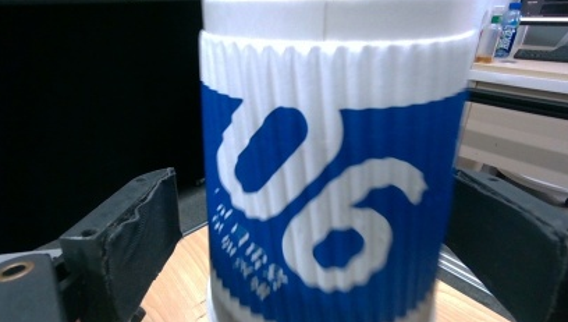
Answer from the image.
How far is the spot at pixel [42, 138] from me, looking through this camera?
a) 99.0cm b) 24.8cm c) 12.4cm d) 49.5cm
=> a
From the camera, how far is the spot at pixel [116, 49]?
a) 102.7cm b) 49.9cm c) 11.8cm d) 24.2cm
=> a
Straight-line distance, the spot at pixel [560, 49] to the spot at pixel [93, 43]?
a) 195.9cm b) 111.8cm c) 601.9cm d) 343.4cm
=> a
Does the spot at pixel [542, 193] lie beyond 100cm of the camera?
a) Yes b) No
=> a
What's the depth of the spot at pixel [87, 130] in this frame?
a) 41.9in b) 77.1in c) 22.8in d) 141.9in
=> a
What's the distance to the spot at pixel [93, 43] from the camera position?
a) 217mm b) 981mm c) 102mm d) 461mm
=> b
